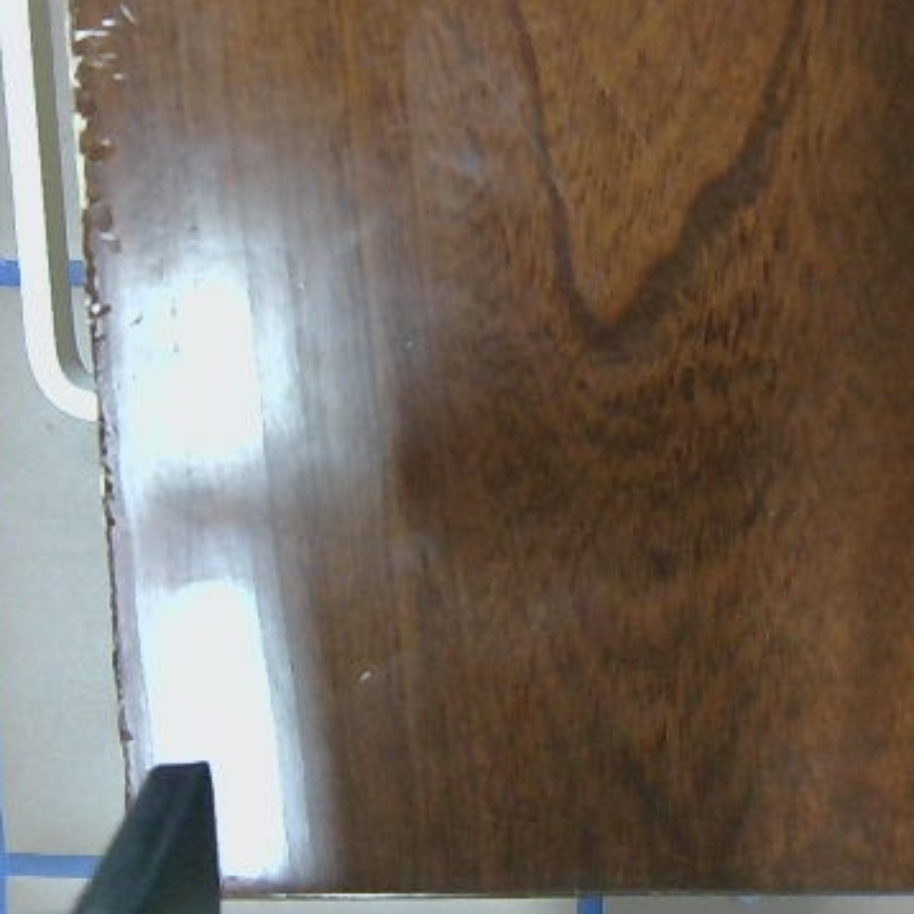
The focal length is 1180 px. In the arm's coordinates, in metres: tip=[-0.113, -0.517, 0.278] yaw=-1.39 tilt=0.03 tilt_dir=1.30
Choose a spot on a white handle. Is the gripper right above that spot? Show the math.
White handle: at (42, 269)
Going straight down, the gripper lands at: (551, 608)
Gap right in the picture ~ -0.119 m
Gap up in the picture ~ 0.067 m
Picture right, in the arm's axes = (cos(yaw), sin(yaw)) = (cos(-1.39), sin(-1.39)) = (0.180, -0.984)
Picture up, in the arm's axes = (-sin(yaw), cos(yaw)) = (0.984, 0.180)
Move = gap right * picture right + gap up * picture up = -0.119 * (0.180, -0.984) + 0.067 * (0.984, 0.180) = (0.045, 0.129) m
Goal = tip + move = (-0.113, -0.517) + (0.045, 0.129) = (-0.068, -0.388) m
Distance to move = sqrt(0.045**2 + 0.129**2) = 0.137 m
Lined up (within 0.02 m)? 0.137 >= 0.02, so no
